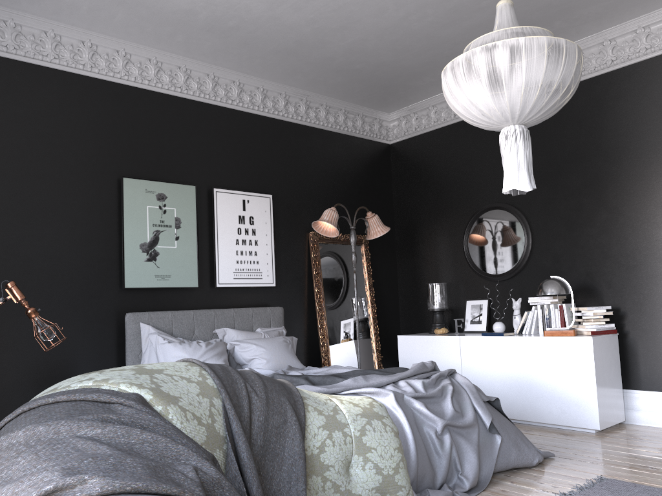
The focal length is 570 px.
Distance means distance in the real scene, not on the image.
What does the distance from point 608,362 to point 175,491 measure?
5500 mm

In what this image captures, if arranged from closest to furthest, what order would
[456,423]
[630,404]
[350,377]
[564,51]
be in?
[564,51] < [456,423] < [350,377] < [630,404]

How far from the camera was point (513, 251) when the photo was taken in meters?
6.57

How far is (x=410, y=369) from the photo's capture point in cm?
451

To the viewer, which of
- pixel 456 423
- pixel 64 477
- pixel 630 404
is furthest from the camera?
pixel 630 404

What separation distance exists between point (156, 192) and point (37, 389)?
82.3 inches

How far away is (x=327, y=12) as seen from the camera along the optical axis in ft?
16.9

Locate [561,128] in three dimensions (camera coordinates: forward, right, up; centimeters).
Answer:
(620, 249, 142)

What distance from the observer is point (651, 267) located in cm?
549

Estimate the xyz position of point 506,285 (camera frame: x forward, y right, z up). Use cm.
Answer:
(666, 204, -31)

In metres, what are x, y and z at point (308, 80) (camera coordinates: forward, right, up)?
(6.67, -0.27, 2.09)

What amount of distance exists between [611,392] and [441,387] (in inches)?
89.2

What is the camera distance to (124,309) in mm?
5384

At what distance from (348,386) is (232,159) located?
131 inches

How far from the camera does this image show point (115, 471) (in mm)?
756

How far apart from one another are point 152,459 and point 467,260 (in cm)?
646

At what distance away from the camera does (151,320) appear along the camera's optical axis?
538 cm

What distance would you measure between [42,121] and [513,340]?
4923mm

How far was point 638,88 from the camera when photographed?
221 inches

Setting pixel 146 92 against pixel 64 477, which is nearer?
pixel 64 477

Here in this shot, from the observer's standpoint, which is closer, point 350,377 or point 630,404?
point 350,377

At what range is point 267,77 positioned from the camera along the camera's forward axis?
6539 millimetres
